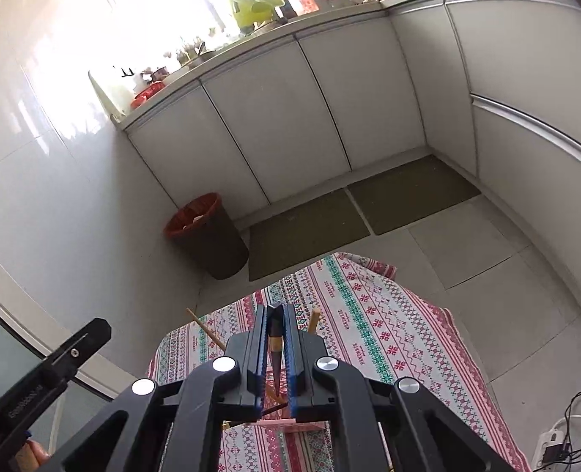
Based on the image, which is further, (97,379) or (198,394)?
(97,379)

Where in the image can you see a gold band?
[275, 347]

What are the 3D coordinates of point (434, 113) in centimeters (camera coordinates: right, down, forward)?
(57.6, -49.5, 84.4)

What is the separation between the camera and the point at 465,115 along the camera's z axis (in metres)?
0.645

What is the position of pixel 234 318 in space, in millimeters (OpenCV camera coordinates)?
(-112, 165, 498)

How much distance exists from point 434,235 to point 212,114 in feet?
3.002

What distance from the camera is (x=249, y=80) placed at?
842 millimetres

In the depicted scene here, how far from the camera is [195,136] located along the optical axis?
948 millimetres

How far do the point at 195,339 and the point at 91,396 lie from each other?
27.3 cm

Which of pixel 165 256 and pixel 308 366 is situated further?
pixel 165 256

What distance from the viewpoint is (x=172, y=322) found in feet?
2.676

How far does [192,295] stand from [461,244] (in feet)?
3.331

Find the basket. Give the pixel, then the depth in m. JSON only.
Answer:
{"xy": [280, 425], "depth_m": 0.242}

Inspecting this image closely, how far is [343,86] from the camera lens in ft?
2.893

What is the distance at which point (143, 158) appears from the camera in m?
0.964

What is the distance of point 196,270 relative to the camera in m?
1.100

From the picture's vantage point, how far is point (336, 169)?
110.8 centimetres

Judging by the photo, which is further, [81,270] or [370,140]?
[370,140]

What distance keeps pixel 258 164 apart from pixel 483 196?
0.921m
